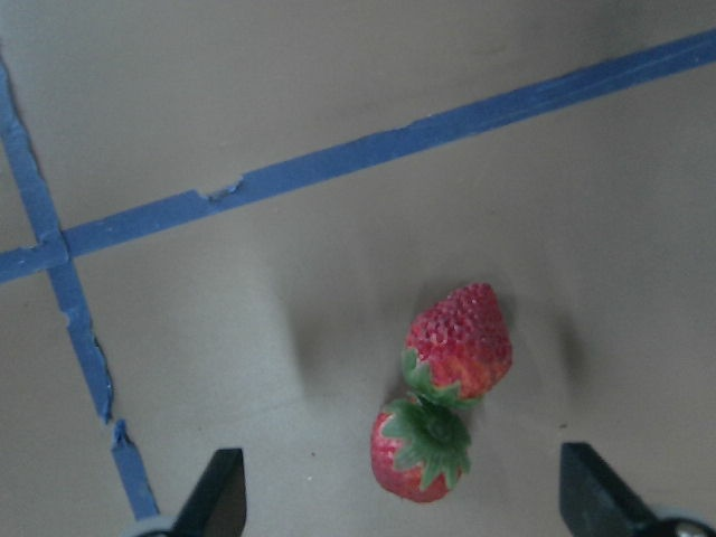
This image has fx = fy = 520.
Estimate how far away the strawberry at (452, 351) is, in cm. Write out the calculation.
Real size ~ 3.4 cm
Opposite edges: (403, 369), (507, 332)
Size in the image = sqrt((507 - 403)**2 + (369 - 332)**2) = 110 px
Distance = focal length * real size / size in the image = 520 * 3.4 / 110 = 16.1 cm
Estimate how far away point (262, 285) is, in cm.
17.7
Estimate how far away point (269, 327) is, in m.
0.179
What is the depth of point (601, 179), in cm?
16.9
